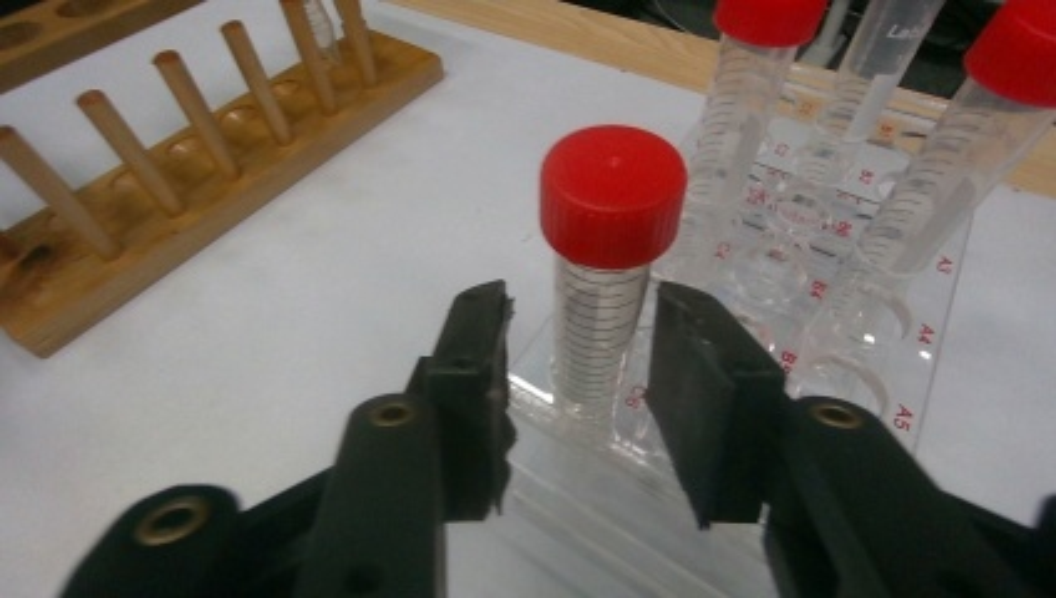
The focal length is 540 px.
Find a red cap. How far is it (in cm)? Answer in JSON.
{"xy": [613, 168], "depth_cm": 7.5}
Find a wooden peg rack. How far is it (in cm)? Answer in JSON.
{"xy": [118, 230], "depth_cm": 23.5}
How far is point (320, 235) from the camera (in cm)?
25.0
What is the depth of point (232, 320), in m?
0.223
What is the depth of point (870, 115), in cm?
16.0
